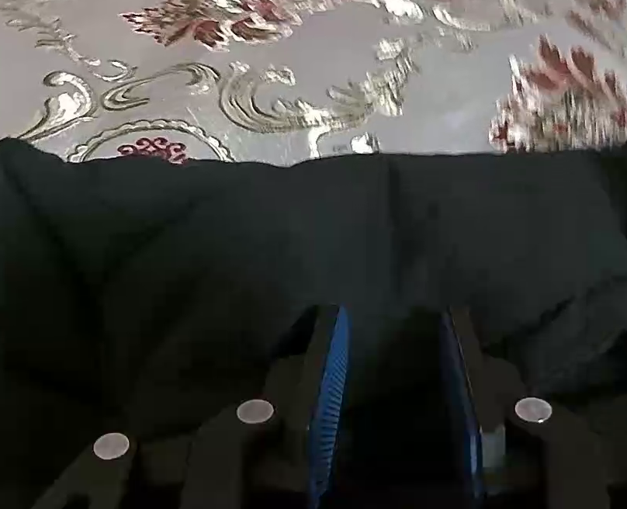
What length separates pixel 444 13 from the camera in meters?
0.32

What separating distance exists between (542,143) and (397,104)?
8.8 cm

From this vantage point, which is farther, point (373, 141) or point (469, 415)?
point (373, 141)

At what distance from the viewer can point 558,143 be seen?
249mm

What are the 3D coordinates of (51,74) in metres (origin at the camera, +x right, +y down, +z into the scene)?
(-0.165, -0.102, 0.246)

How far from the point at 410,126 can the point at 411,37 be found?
0.292 ft

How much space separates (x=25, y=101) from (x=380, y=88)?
210mm

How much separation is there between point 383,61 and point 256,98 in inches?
3.37

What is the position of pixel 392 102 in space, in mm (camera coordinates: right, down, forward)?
(43, -84, 256)

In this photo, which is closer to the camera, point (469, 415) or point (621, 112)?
point (469, 415)

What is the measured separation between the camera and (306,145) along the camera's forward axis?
0.23 metres

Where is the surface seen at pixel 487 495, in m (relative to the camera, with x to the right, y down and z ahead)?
(0.024, 0.037, 0.062)

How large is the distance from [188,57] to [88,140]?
0.309 ft

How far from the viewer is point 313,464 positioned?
7.1 cm

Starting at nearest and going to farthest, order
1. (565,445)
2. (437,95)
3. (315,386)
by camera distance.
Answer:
(565,445)
(315,386)
(437,95)

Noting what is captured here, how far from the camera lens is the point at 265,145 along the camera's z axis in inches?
9.17

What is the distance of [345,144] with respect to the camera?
234 mm

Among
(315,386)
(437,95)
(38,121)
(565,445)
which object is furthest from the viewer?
(437,95)

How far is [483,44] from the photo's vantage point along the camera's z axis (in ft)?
0.95

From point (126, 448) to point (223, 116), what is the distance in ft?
0.66

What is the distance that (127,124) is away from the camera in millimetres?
233

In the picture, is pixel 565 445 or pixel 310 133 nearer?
pixel 565 445

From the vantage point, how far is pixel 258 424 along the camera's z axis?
0.08 meters
